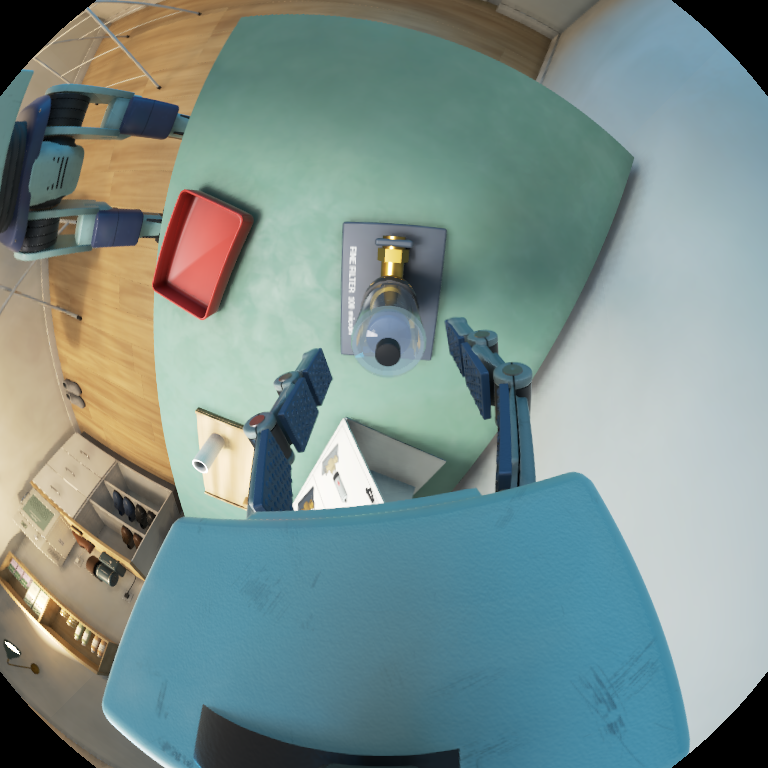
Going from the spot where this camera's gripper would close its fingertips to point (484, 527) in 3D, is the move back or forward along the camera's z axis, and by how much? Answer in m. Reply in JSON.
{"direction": "back", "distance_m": 0.131}

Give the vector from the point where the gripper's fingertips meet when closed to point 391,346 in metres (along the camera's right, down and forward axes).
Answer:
(0.004, -0.010, 0.005)

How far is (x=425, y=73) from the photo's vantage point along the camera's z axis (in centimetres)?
19.5

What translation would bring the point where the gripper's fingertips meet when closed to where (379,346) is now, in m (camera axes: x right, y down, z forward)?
(-0.004, -0.010, 0.006)

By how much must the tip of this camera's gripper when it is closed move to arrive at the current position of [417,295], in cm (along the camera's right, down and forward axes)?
(3.9, -9.3, 16.3)

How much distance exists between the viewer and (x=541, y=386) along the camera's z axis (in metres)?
0.391

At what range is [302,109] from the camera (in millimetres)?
223

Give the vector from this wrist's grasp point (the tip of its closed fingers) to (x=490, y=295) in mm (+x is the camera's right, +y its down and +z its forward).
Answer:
(134, -99, 168)

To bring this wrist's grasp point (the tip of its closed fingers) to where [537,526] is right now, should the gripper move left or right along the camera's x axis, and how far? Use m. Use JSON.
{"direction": "right", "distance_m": 0.022}

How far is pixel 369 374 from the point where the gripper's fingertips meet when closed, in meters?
0.231

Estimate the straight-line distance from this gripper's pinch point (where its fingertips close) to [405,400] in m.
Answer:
0.254

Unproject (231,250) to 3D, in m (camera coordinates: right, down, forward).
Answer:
(-0.181, -0.159, 0.285)

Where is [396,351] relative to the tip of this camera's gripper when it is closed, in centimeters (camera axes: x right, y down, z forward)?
(0.7, -0.7, 0.7)

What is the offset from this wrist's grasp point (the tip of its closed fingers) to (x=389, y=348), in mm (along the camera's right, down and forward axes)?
(2, -9, 6)

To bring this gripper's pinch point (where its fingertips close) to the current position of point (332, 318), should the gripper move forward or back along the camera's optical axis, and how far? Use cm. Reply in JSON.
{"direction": "forward", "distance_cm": 19.1}

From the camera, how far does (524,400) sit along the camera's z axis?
99 millimetres

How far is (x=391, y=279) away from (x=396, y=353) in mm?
118

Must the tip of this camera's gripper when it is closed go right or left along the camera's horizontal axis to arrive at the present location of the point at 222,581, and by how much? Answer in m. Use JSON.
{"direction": "left", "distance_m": 0.030}

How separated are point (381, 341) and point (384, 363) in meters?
0.014
